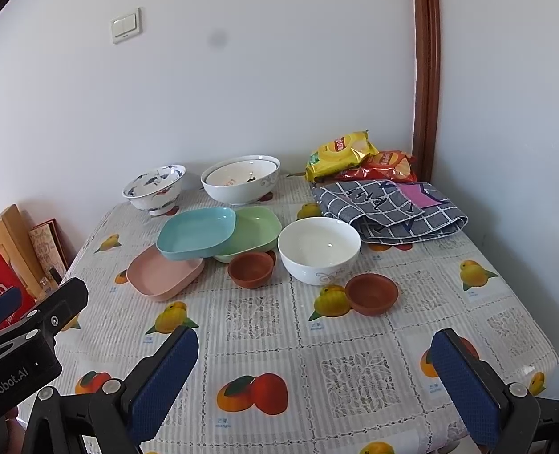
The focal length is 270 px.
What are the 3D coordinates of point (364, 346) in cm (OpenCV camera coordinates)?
(10.3, 14.8, 30.4)

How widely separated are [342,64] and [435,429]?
798mm

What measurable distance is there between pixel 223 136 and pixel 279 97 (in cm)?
18.4

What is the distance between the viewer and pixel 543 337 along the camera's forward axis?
9.28 inches

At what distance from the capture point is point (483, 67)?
423mm

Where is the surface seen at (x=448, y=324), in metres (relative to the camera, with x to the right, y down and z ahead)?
(0.227, 0.131, 0.304)

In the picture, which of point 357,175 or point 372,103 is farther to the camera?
point 372,103

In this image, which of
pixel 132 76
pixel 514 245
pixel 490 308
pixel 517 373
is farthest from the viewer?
pixel 132 76

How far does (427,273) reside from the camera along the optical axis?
389 millimetres

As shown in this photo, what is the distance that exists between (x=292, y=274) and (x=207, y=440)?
25.1 centimetres

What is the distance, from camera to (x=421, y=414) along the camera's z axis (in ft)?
0.708

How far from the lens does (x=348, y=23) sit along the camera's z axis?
57.6 centimetres

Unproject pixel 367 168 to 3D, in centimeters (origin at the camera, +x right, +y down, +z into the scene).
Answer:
(20.8, -14.3, 63.0)

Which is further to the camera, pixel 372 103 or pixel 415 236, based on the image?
pixel 372 103

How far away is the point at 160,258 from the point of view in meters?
0.492

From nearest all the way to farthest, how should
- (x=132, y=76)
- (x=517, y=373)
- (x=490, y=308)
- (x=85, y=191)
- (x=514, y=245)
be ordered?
1. (x=517, y=373)
2. (x=490, y=308)
3. (x=514, y=245)
4. (x=132, y=76)
5. (x=85, y=191)

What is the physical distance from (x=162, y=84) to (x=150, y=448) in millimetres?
780

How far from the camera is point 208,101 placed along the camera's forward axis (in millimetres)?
674

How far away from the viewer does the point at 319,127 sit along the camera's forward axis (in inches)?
28.87

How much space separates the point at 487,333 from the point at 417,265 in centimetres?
16.5

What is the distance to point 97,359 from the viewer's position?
1.051ft

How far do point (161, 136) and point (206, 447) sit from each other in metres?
0.737

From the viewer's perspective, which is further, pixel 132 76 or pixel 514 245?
pixel 132 76
